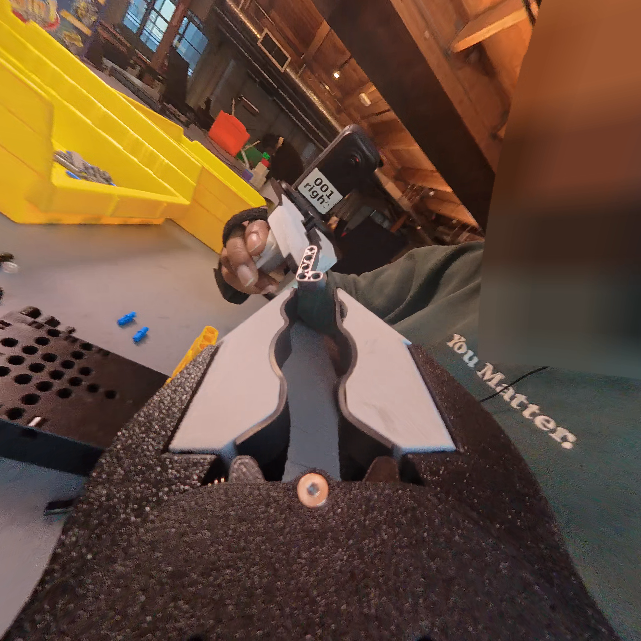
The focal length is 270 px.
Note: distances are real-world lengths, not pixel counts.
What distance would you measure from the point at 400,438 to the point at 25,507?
0.155m

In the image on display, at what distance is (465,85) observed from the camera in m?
3.346

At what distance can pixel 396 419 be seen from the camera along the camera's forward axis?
0.070 meters

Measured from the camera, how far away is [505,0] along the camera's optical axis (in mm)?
2558

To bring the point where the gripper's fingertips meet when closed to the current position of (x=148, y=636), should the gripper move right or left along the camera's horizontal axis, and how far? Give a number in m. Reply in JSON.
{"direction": "left", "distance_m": 0.023}

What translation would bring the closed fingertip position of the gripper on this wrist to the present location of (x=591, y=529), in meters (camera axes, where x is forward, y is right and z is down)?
(0.017, 0.171, 0.146)

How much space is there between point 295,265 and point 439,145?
180.65 inches

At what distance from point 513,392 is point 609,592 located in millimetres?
123

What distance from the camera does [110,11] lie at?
3569mm

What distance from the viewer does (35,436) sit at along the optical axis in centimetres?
11.4

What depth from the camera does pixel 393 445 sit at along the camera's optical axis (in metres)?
0.064

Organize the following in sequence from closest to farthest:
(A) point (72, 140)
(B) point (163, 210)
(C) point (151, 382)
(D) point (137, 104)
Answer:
1. (C) point (151, 382)
2. (B) point (163, 210)
3. (A) point (72, 140)
4. (D) point (137, 104)

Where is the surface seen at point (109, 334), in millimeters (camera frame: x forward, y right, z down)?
(198, -155, 10)

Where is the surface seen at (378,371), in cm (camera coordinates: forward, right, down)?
(8.5, 1.8, 1.6)

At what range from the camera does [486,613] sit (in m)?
0.039

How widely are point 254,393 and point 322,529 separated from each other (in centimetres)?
3.9

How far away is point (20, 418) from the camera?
0.115m

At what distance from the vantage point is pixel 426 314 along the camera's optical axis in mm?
343

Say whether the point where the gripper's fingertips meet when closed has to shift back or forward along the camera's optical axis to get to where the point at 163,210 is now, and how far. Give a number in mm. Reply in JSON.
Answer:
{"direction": "forward", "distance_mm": 180}

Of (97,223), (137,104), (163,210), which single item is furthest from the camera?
(137,104)

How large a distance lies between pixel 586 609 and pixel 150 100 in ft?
3.566

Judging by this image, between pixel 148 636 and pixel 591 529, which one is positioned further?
pixel 591 529

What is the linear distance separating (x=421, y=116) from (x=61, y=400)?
455.0 cm

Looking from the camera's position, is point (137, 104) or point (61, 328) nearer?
point (61, 328)

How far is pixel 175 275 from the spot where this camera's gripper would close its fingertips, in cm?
23.8

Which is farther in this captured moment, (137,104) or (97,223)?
(137,104)

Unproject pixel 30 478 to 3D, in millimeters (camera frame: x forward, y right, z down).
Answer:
(118, -127, 69)
